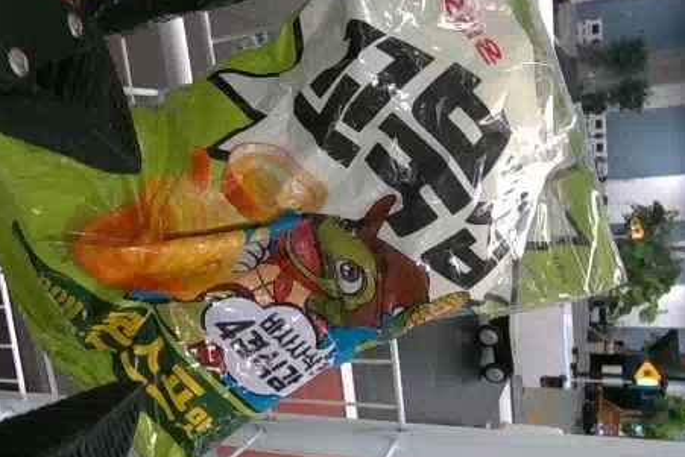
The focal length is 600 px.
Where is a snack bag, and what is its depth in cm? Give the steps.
Pixel: (374, 175)
Edge pixels: (26, 315), (560, 78)
Size in pixels = √((560 − 26)² + (315 − 78)²) = 584 px
True size ≈ 20.5 cm
Depth = focal length × true size ÷ size in pixels = 600 × 20.5 ÷ 584 = 21.1 cm
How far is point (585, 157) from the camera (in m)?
0.214
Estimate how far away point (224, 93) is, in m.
0.207
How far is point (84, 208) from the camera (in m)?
0.205
